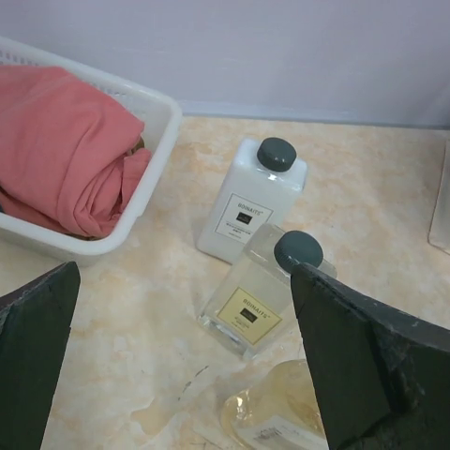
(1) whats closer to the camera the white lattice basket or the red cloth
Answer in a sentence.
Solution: The nearer to the camera, of the white lattice basket and the red cloth, is the red cloth.
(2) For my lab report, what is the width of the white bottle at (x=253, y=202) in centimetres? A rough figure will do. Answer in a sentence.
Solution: The white bottle at (x=253, y=202) is roughly 7 cm across.
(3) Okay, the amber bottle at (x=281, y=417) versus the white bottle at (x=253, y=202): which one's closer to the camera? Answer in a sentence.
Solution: Looking at the amber bottle at (x=281, y=417) and the white bottle at (x=253, y=202), the camera sits closer to the amber bottle.
